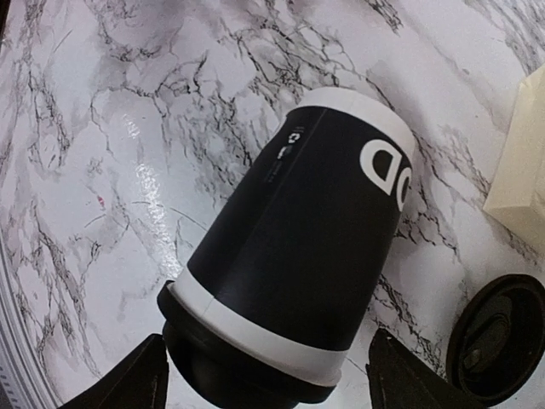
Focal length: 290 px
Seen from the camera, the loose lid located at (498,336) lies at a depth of 5 inches.
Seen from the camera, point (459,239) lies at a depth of 6 inches.
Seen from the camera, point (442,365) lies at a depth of 6 inches.
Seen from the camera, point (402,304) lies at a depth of 6 inches.
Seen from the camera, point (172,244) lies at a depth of 7 inches.
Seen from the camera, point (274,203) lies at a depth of 4 inches.
